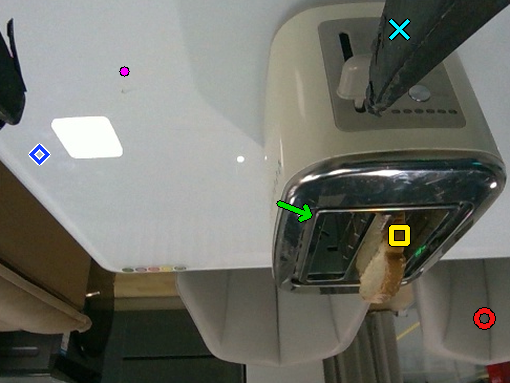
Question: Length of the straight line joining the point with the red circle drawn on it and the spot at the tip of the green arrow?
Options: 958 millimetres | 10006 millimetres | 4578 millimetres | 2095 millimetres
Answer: 958 millimetres

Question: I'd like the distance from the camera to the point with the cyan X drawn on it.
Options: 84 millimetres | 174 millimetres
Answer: 84 millimetres

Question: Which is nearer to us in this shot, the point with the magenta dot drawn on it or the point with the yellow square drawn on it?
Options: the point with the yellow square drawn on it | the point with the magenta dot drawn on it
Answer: the point with the yellow square drawn on it

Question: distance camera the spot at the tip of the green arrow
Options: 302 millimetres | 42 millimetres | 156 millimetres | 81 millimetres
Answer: 302 millimetres

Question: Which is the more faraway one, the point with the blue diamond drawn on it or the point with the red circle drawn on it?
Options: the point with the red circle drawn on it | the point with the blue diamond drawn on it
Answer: the point with the red circle drawn on it

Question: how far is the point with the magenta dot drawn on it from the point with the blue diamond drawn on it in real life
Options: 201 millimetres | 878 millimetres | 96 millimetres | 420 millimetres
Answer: 201 millimetres

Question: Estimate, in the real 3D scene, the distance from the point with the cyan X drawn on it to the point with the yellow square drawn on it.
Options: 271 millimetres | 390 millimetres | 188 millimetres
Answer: 271 millimetres

